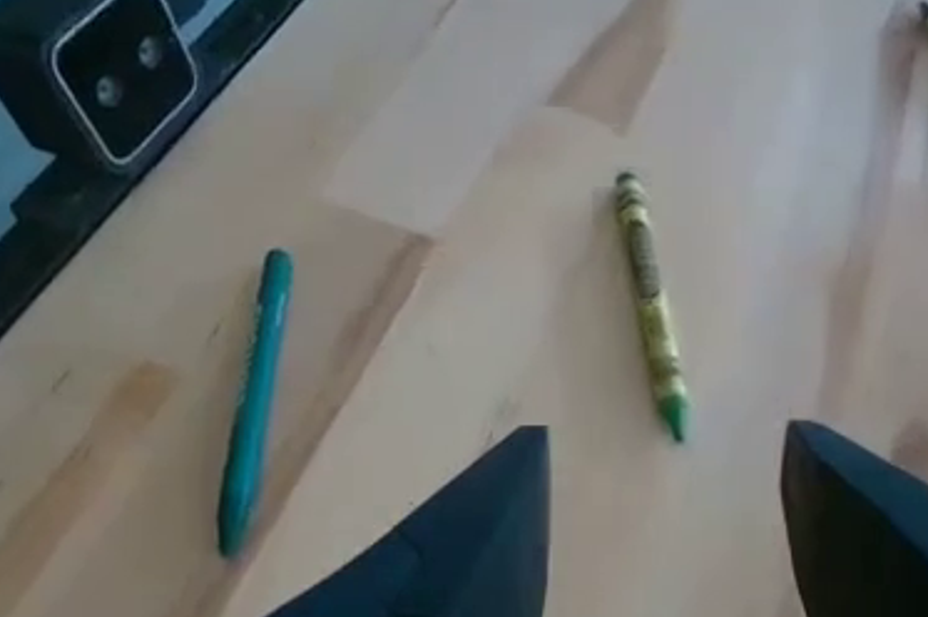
Input: To move the olive crayon toward the middle of the image, do I slide it right or left?
Output: Left
Input: To get the olive crayon out of the picture by the shortest sideways route, do I slide it left or right?
Output: Right
